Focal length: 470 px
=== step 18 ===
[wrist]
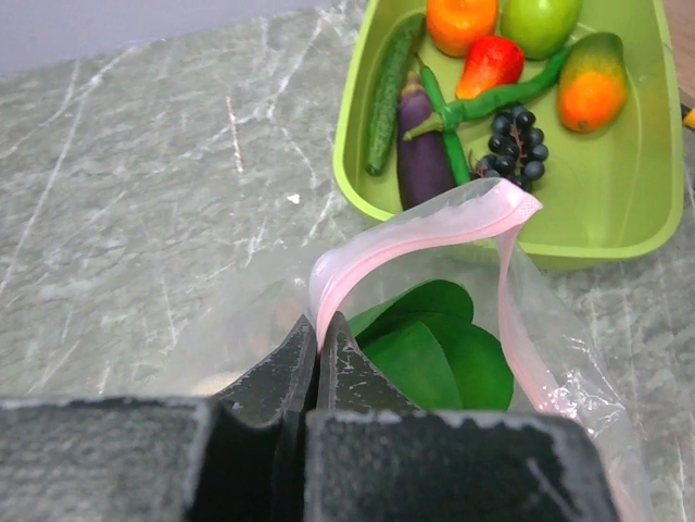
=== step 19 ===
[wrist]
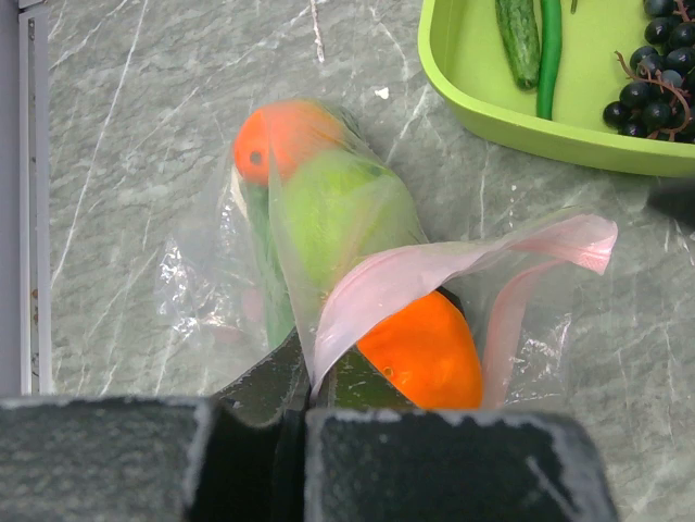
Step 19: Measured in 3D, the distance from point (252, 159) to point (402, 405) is 216 millimeters.
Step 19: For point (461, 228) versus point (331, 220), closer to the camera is point (331, 220).
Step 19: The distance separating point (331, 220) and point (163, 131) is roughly 277 millimeters.
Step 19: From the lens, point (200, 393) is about 364 millimeters away.
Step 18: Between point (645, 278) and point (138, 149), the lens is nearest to point (645, 278).
